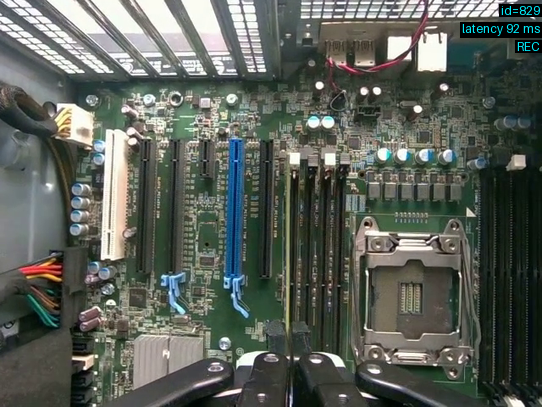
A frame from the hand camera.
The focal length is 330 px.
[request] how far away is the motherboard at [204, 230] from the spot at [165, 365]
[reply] Approximately 93 mm
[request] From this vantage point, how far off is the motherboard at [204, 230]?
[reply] Approximately 229 mm
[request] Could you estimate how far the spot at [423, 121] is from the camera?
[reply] Approximately 222 mm
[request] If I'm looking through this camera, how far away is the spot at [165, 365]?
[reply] Approximately 219 mm
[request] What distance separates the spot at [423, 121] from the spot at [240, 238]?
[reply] Approximately 146 mm
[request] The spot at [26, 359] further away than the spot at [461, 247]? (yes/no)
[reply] No
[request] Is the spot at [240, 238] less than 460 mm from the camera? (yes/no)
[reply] Yes
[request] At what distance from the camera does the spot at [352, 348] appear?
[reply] Approximately 218 mm
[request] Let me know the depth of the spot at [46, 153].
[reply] Approximately 219 mm
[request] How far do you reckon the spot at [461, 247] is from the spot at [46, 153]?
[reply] Approximately 279 mm
